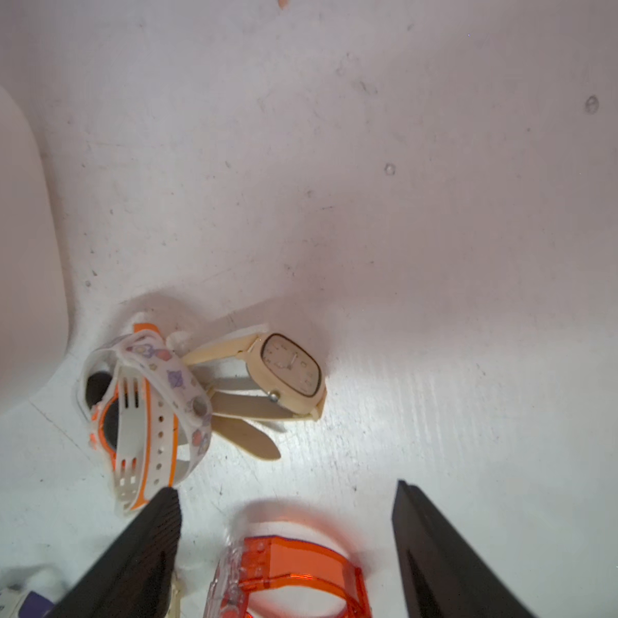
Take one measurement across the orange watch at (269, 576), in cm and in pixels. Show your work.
Real size ≈ 7.2 cm
Opposite edges: (215, 576), (363, 576)
Apparent size = 363 − 215 = 148 px
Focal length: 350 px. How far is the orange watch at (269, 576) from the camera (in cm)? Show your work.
Distance from the camera = focal length × real size / apparent size = 350 × 7.2 / 148 = 17.0 cm
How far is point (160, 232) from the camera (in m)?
0.157
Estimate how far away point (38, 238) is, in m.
0.144
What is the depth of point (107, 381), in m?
0.156
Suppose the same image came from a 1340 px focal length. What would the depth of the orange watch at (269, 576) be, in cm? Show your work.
Distance from the camera = focal length × real size / apparent size = 1340 × 7.2 / 148 = 65.2 cm
